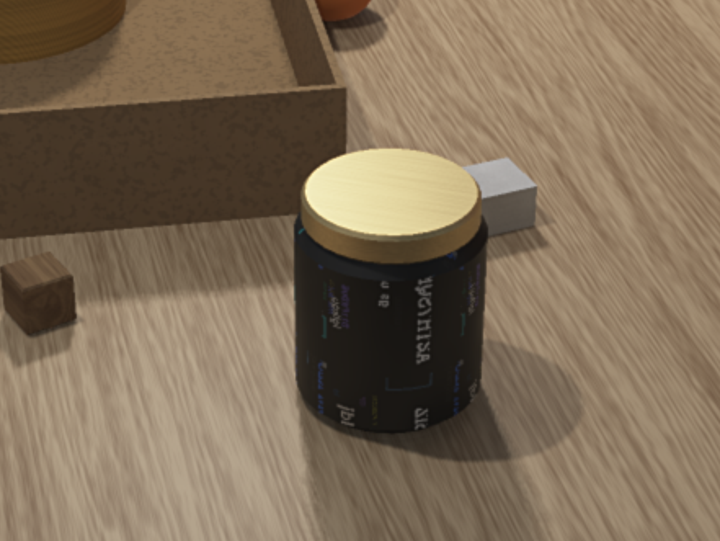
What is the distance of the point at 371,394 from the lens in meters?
0.910

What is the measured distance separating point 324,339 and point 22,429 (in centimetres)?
14.8

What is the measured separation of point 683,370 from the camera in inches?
38.31

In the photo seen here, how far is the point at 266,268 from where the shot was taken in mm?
1047

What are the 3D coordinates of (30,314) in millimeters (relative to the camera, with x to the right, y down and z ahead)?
(-162, 22, 987)

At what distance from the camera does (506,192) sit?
1.067 meters

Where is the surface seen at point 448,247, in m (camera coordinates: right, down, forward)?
(0.038, -0.010, 0.881)

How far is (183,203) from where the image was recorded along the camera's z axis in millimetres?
1078

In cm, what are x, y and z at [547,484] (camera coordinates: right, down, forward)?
(8.3, 9.5, 89.8)

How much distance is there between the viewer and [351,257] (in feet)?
2.883

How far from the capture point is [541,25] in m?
1.296

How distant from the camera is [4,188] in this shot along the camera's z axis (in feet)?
3.457

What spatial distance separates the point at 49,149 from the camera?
1046 mm
